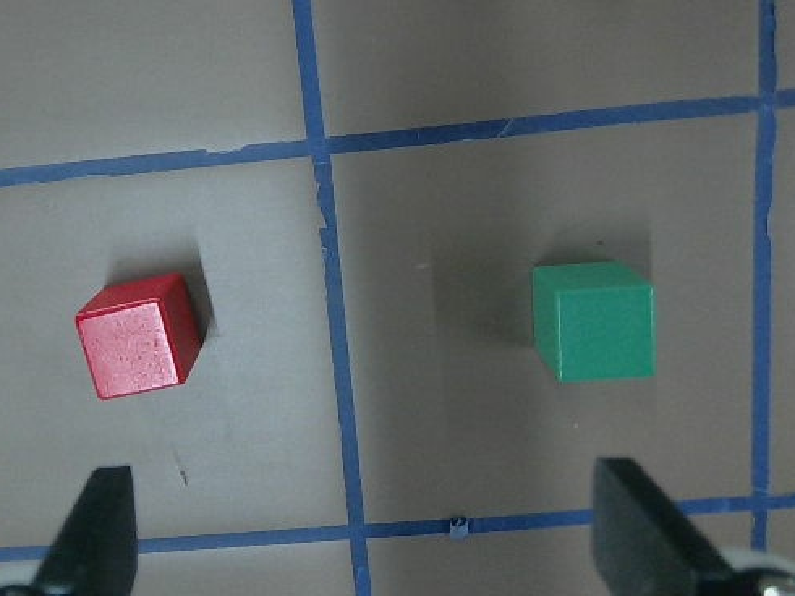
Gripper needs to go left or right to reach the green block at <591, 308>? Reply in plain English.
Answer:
Horizontally, the green block at <591, 308> is offset from the gripper to the right.
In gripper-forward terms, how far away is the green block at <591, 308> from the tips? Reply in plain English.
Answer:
Depth-wise, along the approach, the green block at <591, 308> lies in front of the fingers by 218 millimeters.
